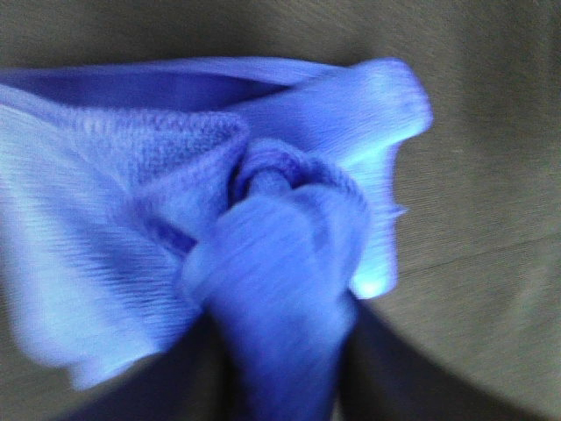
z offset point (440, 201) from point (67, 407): 5.4cm
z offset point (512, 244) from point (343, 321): 19.1cm
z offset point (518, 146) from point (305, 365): 18.7cm
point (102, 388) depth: 20.3cm
